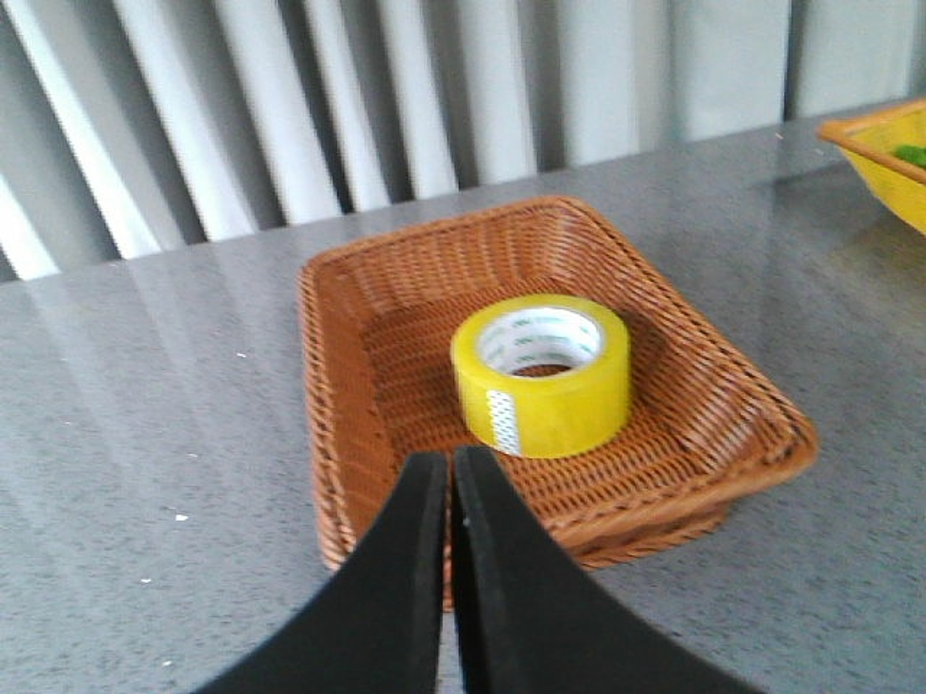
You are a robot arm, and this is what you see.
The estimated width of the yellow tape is 0.10 m.
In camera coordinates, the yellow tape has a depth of 0.41 m.
